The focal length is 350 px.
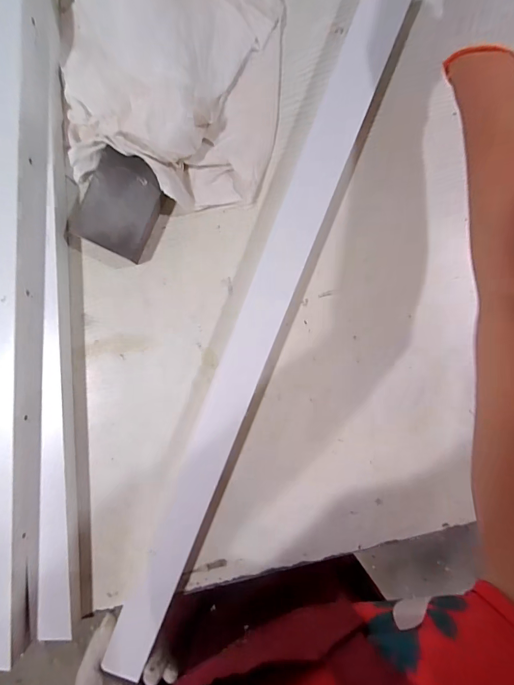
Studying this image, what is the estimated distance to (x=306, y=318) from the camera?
0.40 m

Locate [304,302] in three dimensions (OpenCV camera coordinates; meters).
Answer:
(0.049, -0.042, 0.394)

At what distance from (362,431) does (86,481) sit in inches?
12.63

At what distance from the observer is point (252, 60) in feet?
1.26

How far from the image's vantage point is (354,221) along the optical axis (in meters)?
0.40

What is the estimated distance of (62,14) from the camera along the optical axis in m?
0.37

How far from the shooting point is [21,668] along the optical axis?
4.379 ft

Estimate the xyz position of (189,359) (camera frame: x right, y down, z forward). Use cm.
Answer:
(-7.9, 2.1, 39.4)

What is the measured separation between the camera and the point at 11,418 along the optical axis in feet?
1.08

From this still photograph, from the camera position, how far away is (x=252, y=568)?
1.313ft

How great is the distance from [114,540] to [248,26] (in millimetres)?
570

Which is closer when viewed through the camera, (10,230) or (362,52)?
(10,230)

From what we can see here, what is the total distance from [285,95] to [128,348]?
320mm

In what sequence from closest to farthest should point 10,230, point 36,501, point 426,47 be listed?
point 10,230 < point 36,501 < point 426,47

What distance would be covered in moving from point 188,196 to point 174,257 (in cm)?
6.6

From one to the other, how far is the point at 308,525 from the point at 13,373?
35.7 cm

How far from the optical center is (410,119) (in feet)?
1.31

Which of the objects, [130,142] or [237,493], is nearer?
[130,142]

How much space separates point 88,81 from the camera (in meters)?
0.35

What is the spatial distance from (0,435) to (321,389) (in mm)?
333

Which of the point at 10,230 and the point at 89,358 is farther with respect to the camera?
the point at 89,358

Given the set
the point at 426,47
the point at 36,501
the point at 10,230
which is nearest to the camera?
the point at 10,230

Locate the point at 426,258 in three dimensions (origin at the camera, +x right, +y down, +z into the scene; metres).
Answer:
(0.181, -0.090, 0.402)
